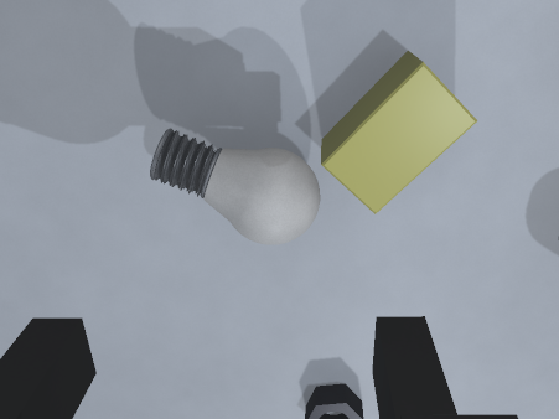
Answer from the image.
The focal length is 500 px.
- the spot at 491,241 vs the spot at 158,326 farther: The spot at 158,326.
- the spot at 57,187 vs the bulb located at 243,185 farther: The spot at 57,187.
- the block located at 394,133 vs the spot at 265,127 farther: The spot at 265,127.
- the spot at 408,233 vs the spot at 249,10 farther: The spot at 408,233.
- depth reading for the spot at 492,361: 298 mm.
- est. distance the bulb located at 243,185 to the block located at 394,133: 68 mm.
